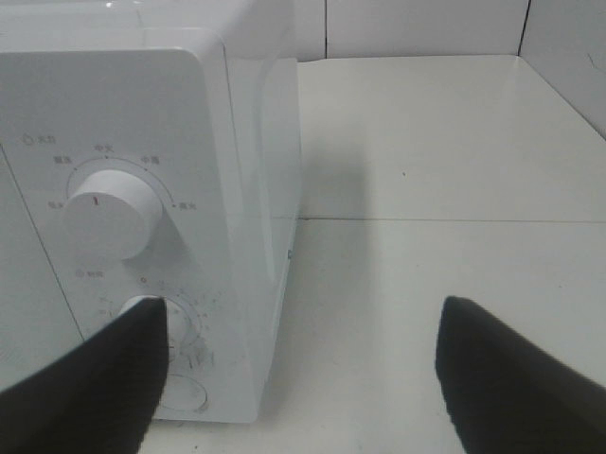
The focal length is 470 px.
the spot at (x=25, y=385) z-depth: 77 millimetres
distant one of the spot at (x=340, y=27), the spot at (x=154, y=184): the spot at (x=340, y=27)
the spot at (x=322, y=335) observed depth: 388 millimetres
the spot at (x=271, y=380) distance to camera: 354 millimetres
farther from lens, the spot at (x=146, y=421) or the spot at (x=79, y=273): the spot at (x=79, y=273)
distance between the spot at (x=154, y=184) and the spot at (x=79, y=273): 74 millimetres
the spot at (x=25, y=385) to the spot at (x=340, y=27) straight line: 965 millimetres
